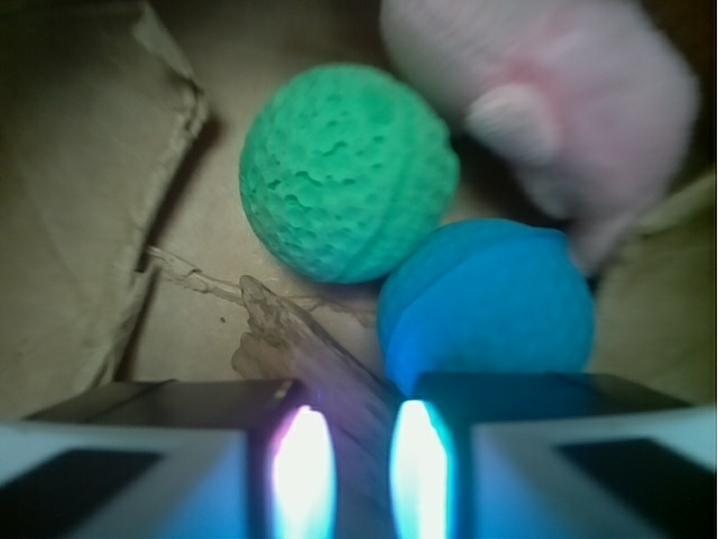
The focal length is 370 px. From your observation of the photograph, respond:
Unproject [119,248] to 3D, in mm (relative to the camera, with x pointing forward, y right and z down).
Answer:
(84, -52, -6)

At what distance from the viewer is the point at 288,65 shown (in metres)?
0.091

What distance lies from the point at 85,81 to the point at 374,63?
2.85 inches

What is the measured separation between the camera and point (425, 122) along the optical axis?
0.063 meters

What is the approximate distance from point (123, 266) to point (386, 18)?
0.248ft

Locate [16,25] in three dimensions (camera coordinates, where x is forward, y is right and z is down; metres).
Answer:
(0.089, -0.091, -0.070)

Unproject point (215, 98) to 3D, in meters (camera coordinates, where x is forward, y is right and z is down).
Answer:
(0.091, -0.031, -0.044)

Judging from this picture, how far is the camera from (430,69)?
0.063 meters

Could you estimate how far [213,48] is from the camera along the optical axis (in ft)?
0.298

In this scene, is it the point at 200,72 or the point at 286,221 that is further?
the point at 200,72

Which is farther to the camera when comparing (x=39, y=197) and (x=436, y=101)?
(x=39, y=197)

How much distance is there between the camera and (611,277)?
0.275ft

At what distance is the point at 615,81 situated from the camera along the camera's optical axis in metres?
0.054

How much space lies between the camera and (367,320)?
0.290 ft

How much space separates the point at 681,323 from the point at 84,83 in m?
0.160

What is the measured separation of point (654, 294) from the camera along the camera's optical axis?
0.084 m

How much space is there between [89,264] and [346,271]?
0.210ft

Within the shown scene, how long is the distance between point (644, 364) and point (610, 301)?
18 millimetres

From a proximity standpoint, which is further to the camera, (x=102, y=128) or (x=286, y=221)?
(x=102, y=128)

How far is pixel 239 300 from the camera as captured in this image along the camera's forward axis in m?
0.089
